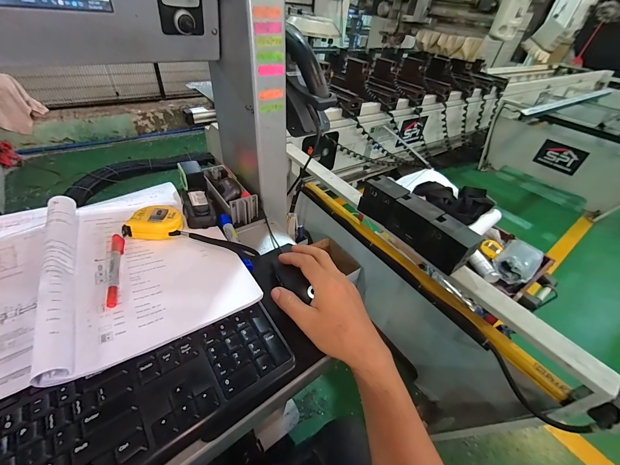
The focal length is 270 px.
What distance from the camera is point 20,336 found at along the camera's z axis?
0.931ft

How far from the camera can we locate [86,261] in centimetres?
35.8

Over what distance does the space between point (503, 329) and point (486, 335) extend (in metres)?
0.280

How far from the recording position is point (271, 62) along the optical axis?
16.13 inches

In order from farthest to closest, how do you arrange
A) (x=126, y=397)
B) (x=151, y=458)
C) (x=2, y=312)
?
(x=2, y=312), (x=126, y=397), (x=151, y=458)

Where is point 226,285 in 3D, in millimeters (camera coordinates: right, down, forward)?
(-108, 68, 351)

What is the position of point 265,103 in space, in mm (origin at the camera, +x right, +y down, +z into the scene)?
(-71, -206, 434)

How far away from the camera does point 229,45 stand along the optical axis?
439 mm

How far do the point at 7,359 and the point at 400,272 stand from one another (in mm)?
1065

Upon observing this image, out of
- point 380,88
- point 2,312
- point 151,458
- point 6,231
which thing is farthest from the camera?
point 380,88

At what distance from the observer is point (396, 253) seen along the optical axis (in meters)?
1.171

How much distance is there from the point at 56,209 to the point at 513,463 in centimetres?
173.7

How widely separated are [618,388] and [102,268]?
1.128 m

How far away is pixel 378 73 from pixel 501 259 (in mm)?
2211

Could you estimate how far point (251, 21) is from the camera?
0.370 m

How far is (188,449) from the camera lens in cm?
25.2

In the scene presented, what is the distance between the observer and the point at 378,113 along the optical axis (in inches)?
89.62

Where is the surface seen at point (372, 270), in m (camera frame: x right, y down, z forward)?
(0.324, 0.198, 1.409)

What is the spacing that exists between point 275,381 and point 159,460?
4.60 inches

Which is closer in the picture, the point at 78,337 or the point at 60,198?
the point at 78,337

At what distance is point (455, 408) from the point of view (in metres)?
1.188

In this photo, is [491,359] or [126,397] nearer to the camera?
[126,397]

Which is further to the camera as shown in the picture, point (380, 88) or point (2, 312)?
point (380, 88)
